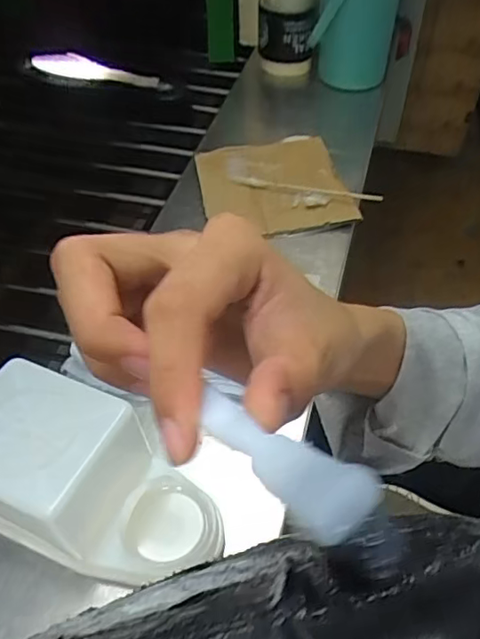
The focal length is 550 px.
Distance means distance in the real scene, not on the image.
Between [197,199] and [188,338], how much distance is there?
22.79 inches

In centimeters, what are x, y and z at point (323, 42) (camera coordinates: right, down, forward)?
(13.2, -43.0, 88.8)

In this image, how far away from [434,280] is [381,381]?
1657mm

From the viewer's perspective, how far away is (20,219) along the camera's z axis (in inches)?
43.80

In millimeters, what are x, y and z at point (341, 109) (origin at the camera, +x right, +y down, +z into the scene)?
(192, -387, 1045)

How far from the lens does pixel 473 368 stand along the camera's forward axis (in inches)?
12.42

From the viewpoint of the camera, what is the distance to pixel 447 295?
6.022ft

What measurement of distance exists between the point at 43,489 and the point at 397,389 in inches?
9.02

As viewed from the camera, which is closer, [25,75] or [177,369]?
[177,369]

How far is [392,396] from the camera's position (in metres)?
0.29

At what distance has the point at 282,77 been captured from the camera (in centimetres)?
96.7

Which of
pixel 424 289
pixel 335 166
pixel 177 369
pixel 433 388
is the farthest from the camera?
pixel 424 289

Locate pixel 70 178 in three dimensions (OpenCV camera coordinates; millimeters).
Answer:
(-280, -233, 962)

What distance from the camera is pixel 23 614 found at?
39.3 centimetres

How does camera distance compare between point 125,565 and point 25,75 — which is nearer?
point 125,565

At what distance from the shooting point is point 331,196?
703 millimetres

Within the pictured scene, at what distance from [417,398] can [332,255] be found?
0.38 metres

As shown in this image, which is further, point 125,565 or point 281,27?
point 281,27

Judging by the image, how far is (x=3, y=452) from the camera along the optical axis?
1.203ft

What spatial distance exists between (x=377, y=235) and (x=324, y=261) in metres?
1.16

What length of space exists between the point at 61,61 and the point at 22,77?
10.5 cm

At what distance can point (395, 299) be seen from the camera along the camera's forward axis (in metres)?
1.76

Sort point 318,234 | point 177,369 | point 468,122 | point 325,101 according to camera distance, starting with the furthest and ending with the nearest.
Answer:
point 468,122 > point 325,101 > point 318,234 > point 177,369
